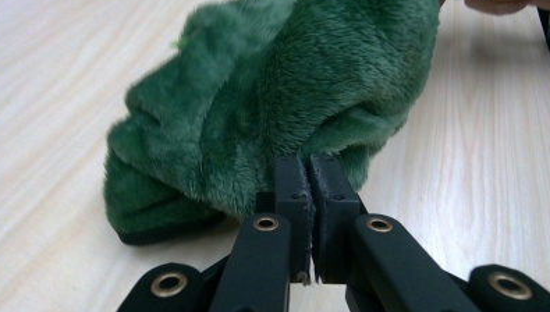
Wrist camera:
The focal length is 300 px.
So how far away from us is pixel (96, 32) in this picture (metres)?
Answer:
0.261 m
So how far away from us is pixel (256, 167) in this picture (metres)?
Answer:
0.108 m
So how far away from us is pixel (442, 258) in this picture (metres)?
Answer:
0.149 m
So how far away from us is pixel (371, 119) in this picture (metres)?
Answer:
0.101 m
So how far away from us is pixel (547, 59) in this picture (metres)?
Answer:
0.252 m
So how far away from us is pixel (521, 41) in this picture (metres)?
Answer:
0.267 m
